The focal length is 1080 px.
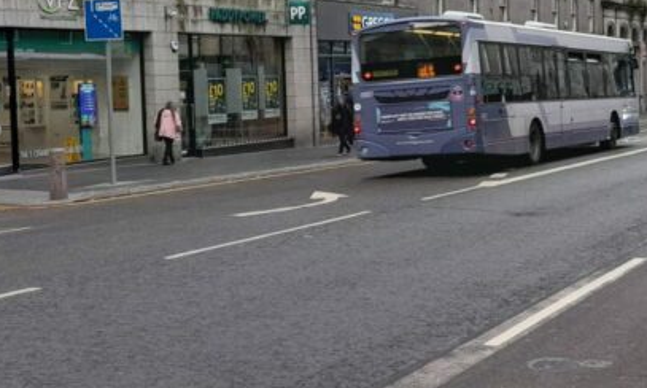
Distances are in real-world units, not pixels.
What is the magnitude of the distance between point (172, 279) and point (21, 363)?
303 cm

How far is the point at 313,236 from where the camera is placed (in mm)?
12846

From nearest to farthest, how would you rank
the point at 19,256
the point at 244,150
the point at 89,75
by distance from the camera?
1. the point at 19,256
2. the point at 89,75
3. the point at 244,150

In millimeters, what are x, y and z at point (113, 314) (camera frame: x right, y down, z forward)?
(-1657, 947, 8753)

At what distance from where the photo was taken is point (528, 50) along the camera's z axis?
75.6ft

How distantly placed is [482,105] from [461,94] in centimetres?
51

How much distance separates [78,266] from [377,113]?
11069mm

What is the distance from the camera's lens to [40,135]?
80.1ft

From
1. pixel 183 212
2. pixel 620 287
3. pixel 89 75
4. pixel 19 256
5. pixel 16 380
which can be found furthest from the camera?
pixel 89 75

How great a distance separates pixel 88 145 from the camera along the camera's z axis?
85.0 ft

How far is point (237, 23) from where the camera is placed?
1148 inches

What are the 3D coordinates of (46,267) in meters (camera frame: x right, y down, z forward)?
(-2.78, 0.74, 11.16)

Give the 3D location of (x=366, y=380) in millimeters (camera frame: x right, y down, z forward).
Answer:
(266, 1138, 6673)

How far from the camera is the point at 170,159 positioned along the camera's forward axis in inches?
1025

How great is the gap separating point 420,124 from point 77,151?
8914 mm

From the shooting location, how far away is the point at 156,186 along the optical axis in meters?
20.6

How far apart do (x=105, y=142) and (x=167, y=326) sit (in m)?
18.7

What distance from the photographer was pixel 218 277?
10243mm

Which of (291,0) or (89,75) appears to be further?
(291,0)

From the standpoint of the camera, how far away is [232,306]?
8927mm

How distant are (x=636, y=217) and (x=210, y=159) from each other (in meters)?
15.3

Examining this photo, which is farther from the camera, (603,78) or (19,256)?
(603,78)

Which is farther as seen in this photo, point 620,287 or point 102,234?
point 102,234
